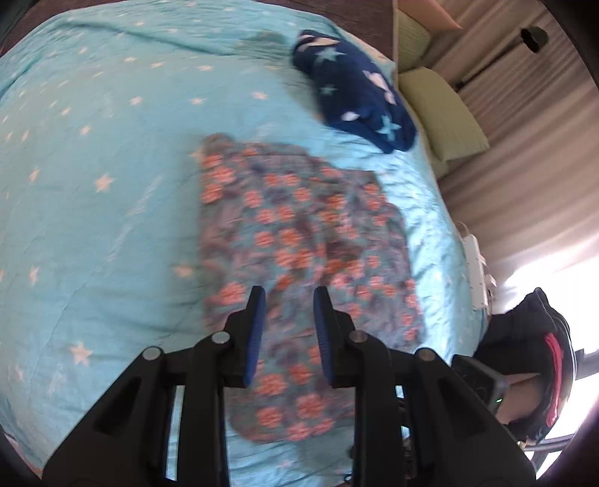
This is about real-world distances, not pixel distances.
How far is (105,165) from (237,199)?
0.175 metres

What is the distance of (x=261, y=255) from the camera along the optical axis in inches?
9.24

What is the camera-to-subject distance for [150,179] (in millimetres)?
218

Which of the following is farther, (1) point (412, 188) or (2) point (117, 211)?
(1) point (412, 188)

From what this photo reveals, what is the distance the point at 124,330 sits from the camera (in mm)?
161

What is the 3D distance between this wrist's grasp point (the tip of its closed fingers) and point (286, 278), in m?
0.105

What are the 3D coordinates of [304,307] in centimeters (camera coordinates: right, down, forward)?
(1.5, 7.3, 23.1)

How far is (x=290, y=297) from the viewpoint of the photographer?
230 millimetres

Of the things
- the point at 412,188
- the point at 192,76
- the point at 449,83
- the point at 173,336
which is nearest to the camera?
the point at 173,336

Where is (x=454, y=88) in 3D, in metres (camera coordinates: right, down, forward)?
(0.931, -0.838, 0.846)

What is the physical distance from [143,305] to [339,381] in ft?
0.618

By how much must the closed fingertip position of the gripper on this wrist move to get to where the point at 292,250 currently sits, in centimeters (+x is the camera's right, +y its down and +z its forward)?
(0.4, -2.0, 11.8)

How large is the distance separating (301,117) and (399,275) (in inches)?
11.24

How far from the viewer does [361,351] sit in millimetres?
69

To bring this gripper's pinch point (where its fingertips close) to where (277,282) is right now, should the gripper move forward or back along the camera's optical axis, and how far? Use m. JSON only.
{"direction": "forward", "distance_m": 0.100}

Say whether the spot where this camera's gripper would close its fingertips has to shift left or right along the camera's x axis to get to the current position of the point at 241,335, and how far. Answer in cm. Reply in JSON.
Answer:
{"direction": "left", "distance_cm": 1.8}

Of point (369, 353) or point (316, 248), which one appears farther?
point (316, 248)

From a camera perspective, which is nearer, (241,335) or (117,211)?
(241,335)

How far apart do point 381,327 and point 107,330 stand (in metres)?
0.292

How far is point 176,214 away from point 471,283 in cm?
73.3

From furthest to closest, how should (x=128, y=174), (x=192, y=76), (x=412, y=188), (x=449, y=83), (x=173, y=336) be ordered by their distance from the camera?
(x=449, y=83), (x=412, y=188), (x=192, y=76), (x=128, y=174), (x=173, y=336)

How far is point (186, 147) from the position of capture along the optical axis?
0.815 feet

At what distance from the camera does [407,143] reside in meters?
0.391

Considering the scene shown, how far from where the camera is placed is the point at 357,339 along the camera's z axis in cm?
7.4

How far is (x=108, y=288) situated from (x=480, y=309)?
33.19 inches

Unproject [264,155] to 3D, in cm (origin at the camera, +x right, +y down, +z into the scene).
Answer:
(-3.2, -10.5, 28.3)

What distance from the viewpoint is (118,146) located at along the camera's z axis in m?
0.216
